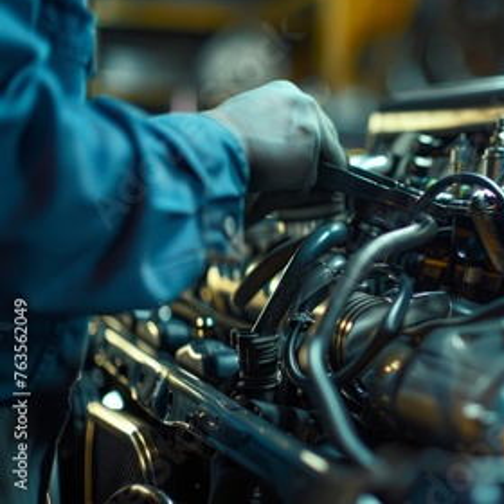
(1) open gripper how much for the white glove? I need it in metres.
Solution: 0.10 m
